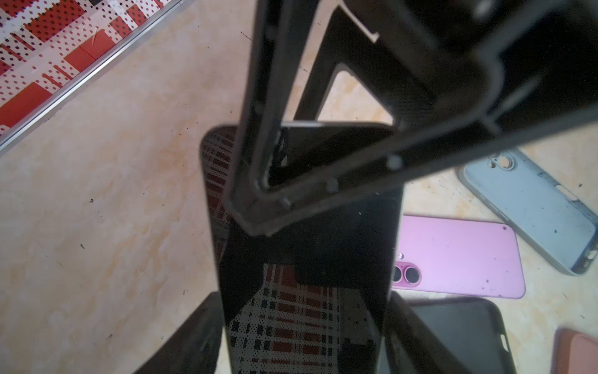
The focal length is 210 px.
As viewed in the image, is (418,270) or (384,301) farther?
(418,270)

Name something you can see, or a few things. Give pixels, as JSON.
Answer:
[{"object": "phone", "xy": [323, 246]}]

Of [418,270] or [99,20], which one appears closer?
[418,270]

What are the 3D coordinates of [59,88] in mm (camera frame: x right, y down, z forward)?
(-361, -132, 311)

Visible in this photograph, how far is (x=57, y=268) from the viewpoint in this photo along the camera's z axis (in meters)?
0.23

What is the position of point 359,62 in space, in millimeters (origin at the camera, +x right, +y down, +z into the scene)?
(23, -47, 86)

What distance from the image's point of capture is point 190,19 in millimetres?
319

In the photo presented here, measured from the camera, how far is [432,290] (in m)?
0.22

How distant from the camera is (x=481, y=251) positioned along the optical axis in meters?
0.23

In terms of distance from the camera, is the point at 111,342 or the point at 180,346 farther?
the point at 111,342

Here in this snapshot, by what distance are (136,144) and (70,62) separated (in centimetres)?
19.0

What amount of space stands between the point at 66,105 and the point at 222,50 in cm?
21.6

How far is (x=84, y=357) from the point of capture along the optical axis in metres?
0.20

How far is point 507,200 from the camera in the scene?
0.24 metres

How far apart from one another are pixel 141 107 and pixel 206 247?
19.8cm

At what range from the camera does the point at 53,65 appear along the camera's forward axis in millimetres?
302

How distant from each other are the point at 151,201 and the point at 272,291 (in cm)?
22.9

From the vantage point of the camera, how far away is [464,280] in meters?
0.22
